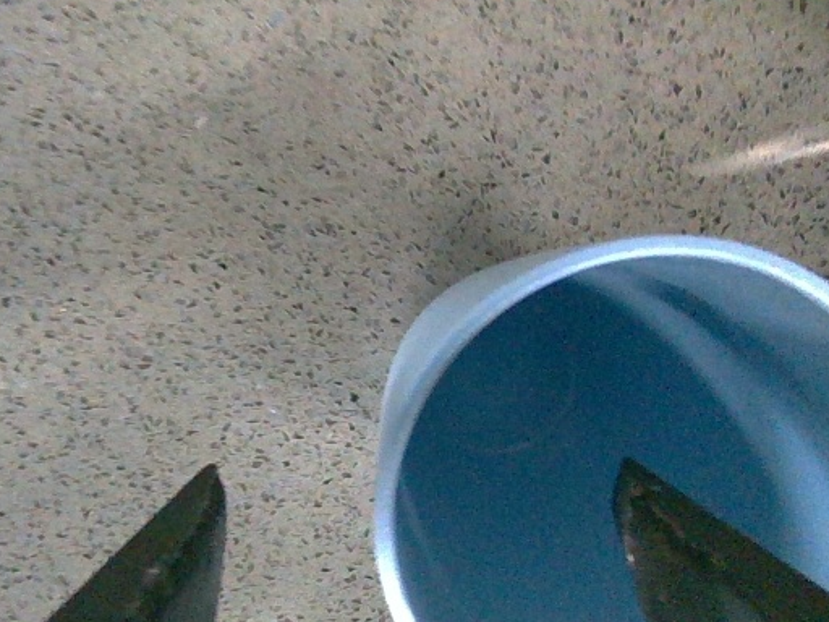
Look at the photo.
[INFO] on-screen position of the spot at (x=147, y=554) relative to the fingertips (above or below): below
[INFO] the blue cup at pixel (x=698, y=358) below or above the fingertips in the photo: above
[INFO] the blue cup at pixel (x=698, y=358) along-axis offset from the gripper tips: 36 millimetres
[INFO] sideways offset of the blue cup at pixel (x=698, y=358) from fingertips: right: 63 millimetres
